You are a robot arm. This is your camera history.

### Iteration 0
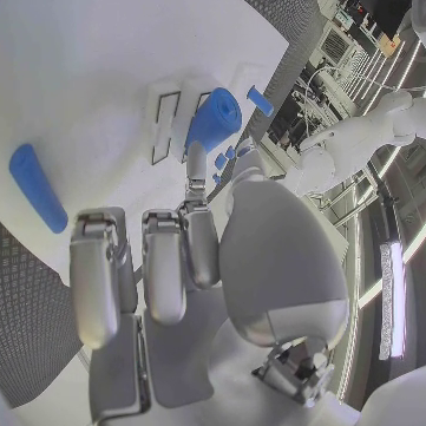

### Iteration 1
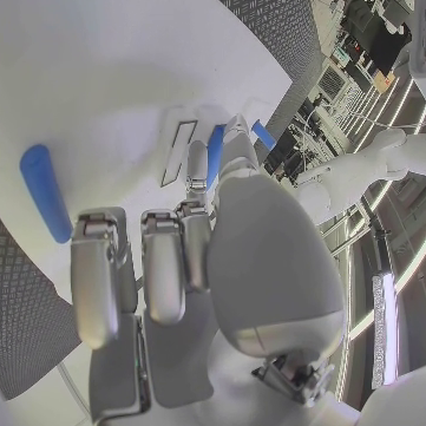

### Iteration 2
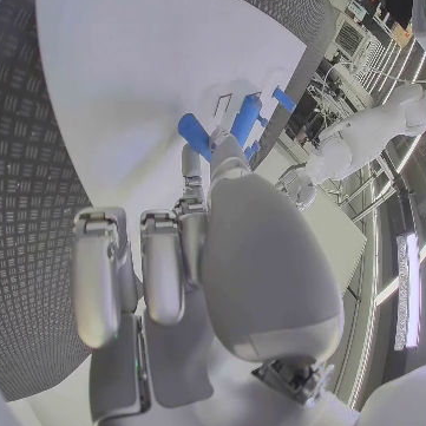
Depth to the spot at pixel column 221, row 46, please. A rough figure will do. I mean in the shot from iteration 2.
0.10 metres from the camera.
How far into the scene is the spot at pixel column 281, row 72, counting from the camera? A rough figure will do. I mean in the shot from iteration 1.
About 0.19 metres.
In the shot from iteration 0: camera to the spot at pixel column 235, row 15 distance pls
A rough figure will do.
Approximately 0.09 metres.
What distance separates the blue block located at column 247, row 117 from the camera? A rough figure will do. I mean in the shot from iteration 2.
The blue block located at column 247, row 117 sits about 0.15 metres away.
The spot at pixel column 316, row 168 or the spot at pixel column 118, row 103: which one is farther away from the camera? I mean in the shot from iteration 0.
It would be the spot at pixel column 316, row 168.
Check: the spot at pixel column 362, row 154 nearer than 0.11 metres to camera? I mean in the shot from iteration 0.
no
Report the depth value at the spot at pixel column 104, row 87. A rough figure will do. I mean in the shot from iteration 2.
Close to 0.06 metres.
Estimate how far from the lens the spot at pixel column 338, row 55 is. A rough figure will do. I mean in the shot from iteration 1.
1.61 metres from the camera.
